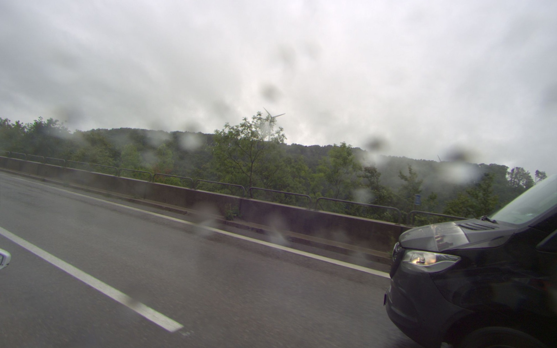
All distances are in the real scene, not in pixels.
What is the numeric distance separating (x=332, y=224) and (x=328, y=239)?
40cm

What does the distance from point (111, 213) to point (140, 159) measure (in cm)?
2074

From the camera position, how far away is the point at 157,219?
842 centimetres

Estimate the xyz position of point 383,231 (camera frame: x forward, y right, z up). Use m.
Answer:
(7.23, 2.61, -1.20)

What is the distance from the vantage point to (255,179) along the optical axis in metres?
19.5

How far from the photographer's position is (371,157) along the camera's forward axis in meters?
13.4

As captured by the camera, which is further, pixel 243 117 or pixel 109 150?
pixel 109 150

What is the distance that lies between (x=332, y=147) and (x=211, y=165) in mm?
7812

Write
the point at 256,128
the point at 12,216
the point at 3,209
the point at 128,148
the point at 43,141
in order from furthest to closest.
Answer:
the point at 43,141, the point at 128,148, the point at 256,128, the point at 3,209, the point at 12,216

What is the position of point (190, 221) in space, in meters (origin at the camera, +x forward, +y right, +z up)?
(8.57, -2.68, -1.15)

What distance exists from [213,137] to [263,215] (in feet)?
25.5

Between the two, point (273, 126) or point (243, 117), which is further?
point (273, 126)

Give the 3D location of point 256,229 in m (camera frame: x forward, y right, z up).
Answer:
(8.37, -0.68, -1.35)

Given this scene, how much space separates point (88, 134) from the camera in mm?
31623

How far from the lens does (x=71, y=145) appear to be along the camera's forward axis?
34132 millimetres

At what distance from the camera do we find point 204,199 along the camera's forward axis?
1034 centimetres

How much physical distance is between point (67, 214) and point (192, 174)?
756 inches

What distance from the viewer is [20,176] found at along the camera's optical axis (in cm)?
1625

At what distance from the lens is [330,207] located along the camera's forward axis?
1719 centimetres

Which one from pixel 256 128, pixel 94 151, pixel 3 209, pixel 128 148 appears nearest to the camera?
pixel 3 209

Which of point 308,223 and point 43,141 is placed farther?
point 43,141

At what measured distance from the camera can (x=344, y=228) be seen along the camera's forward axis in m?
7.72

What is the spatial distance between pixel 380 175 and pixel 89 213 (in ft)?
38.1
